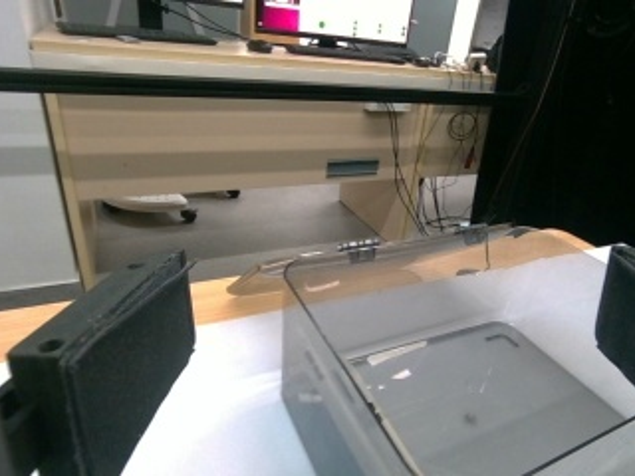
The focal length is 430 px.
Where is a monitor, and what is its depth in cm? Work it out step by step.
Position in the image: (326, 20)
Edges: (254, 22), (409, 22)
Apparent span = 409 - 254 = 155 px
Physical span ~ 60.3 cm
Distance = focal length * physical span / apparent span = 430 * 60.3 / 155 = 167.3 cm
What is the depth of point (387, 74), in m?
1.399
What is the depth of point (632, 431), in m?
0.190
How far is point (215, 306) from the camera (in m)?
0.409
